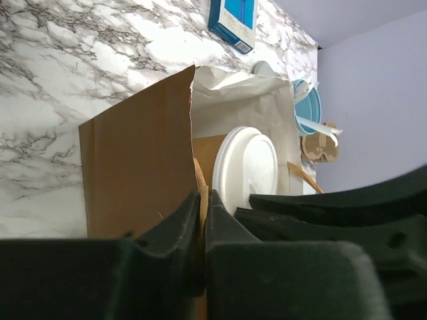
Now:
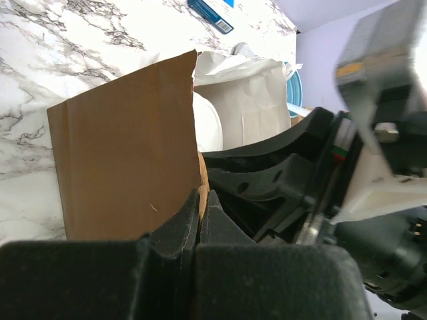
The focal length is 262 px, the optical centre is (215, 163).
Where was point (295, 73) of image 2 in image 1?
[313, 89]
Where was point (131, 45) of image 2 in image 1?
[154, 68]
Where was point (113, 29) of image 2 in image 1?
[138, 55]
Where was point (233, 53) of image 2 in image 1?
[251, 72]
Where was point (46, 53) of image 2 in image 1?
[78, 80]
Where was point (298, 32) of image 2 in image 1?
[319, 48]
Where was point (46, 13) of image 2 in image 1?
[80, 45]
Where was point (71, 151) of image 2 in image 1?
[96, 168]
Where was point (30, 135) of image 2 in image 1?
[62, 153]
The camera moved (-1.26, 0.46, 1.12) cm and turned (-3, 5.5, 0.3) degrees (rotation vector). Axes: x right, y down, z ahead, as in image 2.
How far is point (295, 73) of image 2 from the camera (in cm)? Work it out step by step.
Match in image 1: (313, 89)
Lens distortion: small
Without the rotation = (313, 89) rotated by (3, -5.5, -0.3) degrees = (286, 76)
Disparity in x = 286 - 295 = -9 px, too small to triangulate
Depth by eye ≈ 51.2 cm
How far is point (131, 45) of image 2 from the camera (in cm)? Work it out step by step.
Match in image 1: (154, 68)
Lens distortion: small
Without the rotation = (154, 68) rotated by (3, -5.5, -0.3) degrees = (125, 50)
Disparity in x = 125 - 131 = -6 px, too small to triangulate
Depth by eye ≈ 41.5 cm
